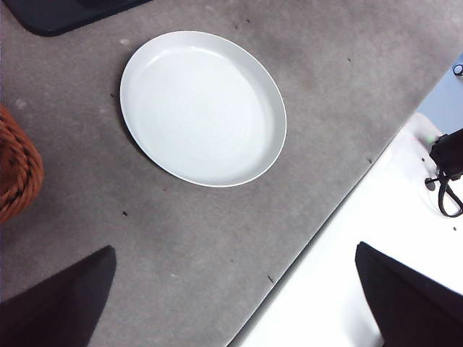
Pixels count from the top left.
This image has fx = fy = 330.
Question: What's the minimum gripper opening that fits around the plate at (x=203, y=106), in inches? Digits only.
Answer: 7.3

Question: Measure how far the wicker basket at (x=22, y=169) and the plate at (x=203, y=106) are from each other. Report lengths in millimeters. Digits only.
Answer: 195

